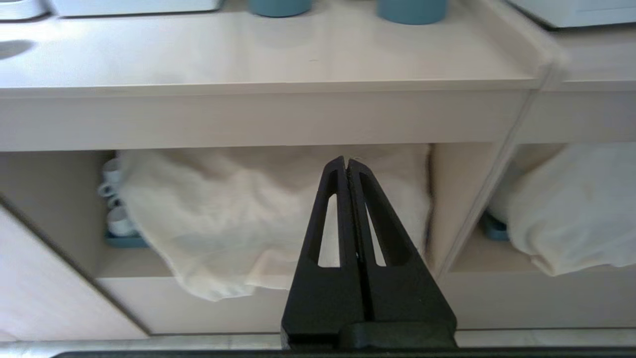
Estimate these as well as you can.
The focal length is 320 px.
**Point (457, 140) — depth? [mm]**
About 470 mm.

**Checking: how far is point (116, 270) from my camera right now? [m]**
About 0.769 m.

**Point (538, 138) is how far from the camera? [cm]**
About 46.8 cm.

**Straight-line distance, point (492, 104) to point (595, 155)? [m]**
About 0.371 m.

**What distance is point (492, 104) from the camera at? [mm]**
About 423 mm.

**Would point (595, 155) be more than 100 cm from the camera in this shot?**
No.

